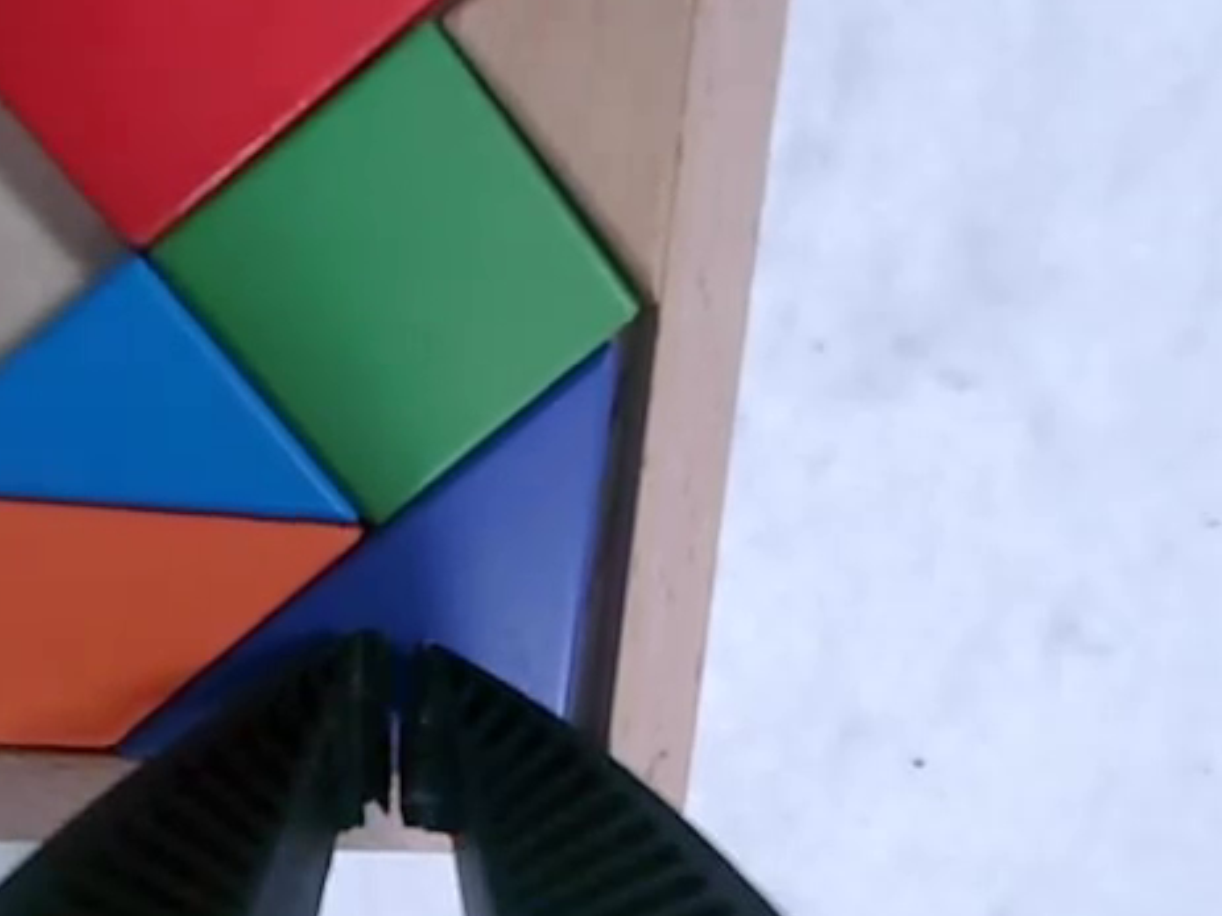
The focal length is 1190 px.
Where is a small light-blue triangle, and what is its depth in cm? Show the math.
Location: (120, 415)
Edges: (114, 506), (132, 259)
Apparent size = √((132 − 114)² + (506 − 259)²) = 248 px
Physical size ≈ 2.4 cm
Depth = focal length × physical size / apparent size = 1190 × 2.4 / 248 = 11.5 cm
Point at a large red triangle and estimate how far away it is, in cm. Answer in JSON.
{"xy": [188, 35], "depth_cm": 10.8}
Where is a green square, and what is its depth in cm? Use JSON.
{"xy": [399, 270], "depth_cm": 11.5}
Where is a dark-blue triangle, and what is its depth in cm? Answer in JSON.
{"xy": [489, 563], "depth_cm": 12.3}
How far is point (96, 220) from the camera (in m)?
0.12
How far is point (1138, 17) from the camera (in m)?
0.13
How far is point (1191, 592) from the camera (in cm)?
14.4
